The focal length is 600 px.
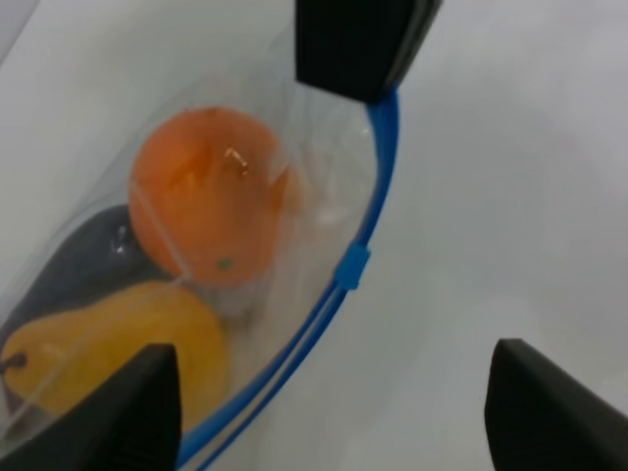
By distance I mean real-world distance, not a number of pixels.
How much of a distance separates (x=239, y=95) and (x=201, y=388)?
15.2 cm

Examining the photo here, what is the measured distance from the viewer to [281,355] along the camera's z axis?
241 mm

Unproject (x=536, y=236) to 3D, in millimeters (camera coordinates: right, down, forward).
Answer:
(81, 2, 217)

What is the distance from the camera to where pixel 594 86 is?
0.230 meters

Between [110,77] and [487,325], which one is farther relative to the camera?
[110,77]

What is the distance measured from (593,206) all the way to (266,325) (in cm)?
13.2

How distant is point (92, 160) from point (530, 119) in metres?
0.233

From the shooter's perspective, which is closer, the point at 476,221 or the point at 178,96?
the point at 476,221

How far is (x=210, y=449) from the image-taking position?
24.0 centimetres

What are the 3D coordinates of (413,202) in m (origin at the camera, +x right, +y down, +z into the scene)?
(0.041, -0.012, 0.244)

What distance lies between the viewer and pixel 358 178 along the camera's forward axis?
259mm

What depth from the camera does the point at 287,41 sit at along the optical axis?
1.026 ft

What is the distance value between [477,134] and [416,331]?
8.4 cm

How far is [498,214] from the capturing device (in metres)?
0.226

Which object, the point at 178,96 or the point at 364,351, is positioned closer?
the point at 364,351

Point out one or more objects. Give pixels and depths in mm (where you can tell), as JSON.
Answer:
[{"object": "orange ball", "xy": [205, 197]}, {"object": "clear bag", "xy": [294, 177]}, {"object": "small blue slider", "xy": [351, 265], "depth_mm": 242}]

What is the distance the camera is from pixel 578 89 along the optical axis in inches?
9.15

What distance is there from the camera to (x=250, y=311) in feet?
0.829
